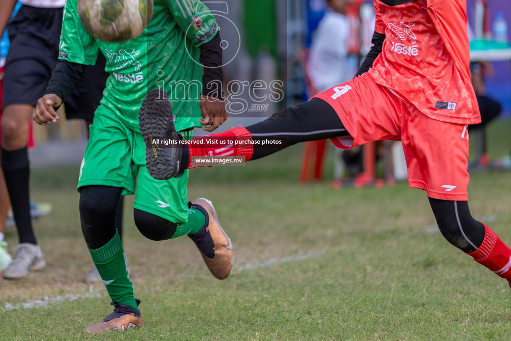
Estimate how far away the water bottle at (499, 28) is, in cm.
1731.2
